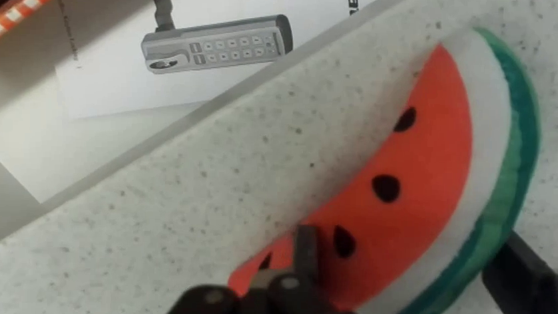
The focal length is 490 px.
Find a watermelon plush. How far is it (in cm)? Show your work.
Position in the image: (424, 188)
Endpoints: (383, 146), (504, 240)
Apparent size = √((504 - 383)² + (240 - 146)²) = 153 px
Actual size ≈ 4.5 cm
Distance from the camera = focal length · actual size / apparent size = 490 · 4.5 / 153 = 14.4 cm
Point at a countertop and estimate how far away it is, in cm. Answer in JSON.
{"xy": [147, 230], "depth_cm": 19.1}
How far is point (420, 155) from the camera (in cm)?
14.1
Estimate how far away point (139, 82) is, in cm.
31.7
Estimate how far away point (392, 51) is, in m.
0.156
